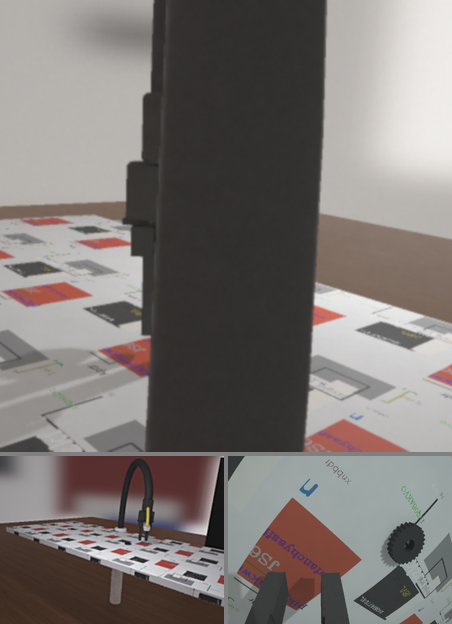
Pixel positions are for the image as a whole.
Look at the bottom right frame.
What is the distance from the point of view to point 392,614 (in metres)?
0.168

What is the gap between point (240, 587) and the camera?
11.0 cm

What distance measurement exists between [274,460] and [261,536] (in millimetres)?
57

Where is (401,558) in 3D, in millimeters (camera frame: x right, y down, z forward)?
(55, 15, 116)

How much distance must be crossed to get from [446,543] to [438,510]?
0.149 feet

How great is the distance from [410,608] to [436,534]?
0.375ft

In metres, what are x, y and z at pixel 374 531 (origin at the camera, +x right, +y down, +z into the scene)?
(0.028, -0.007, 0.109)

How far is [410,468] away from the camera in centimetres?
9.3

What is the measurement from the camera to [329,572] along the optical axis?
11.8cm

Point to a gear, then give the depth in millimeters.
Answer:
(400, 540), 108 millimeters

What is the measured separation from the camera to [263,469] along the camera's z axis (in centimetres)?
7.6

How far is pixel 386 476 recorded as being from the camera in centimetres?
9.3

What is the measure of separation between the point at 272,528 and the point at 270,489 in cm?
2.9

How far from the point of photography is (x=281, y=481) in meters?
0.082

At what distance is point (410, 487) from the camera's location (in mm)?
99
